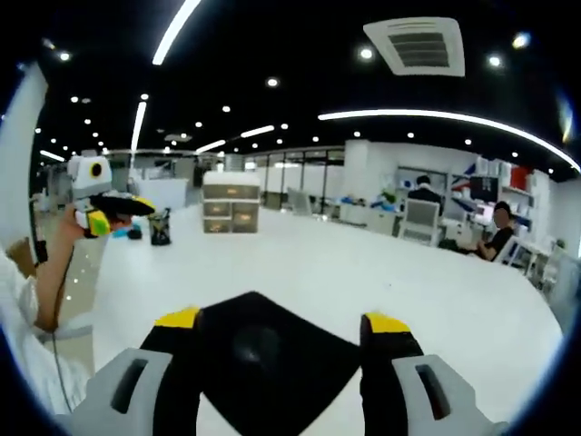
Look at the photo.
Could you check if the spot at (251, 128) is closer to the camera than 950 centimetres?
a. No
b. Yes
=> b.
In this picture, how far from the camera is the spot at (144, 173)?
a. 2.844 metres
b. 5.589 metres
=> b.
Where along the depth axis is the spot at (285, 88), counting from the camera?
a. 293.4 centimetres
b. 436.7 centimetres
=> a.
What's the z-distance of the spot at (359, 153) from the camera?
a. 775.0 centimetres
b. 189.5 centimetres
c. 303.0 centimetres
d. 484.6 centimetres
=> d.
